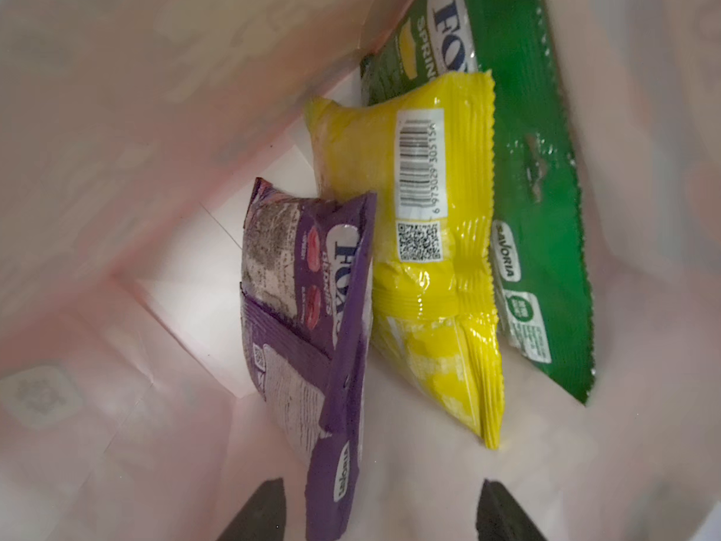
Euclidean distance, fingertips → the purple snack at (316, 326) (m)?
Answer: approximately 0.089 metres
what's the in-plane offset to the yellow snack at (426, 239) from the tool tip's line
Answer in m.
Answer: 0.020 metres to the right; 0.029 metres up
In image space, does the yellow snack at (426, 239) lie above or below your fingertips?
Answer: above
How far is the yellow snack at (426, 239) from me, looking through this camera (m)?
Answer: approximately 0.155 metres
